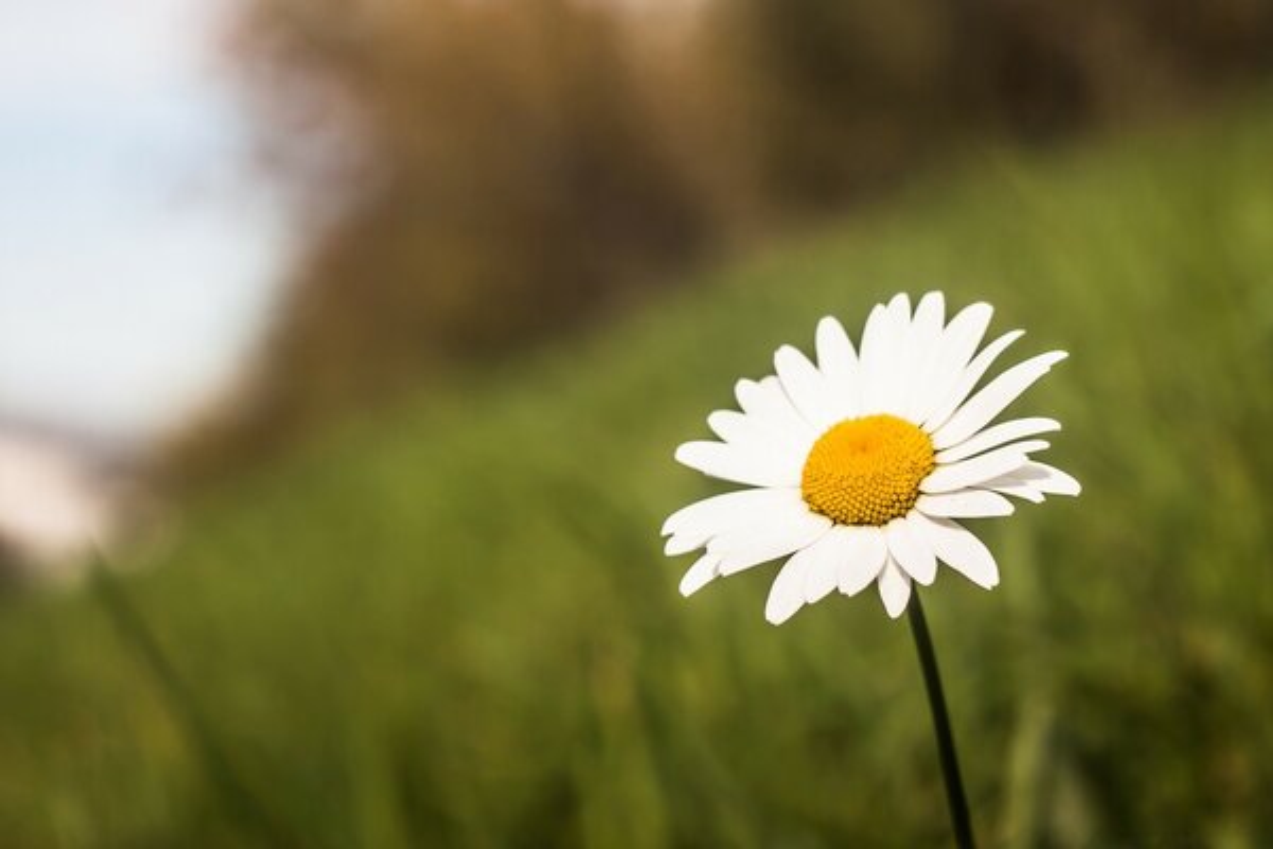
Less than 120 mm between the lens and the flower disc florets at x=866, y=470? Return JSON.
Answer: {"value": false}
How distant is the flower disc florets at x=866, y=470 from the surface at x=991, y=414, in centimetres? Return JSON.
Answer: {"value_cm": 1.6}
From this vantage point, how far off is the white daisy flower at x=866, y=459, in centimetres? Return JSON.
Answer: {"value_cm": 21.4}
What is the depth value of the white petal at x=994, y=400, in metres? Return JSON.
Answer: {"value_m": 0.207}
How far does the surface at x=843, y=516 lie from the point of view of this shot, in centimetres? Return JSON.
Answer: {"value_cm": 21.4}
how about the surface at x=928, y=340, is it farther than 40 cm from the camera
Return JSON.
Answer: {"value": false}
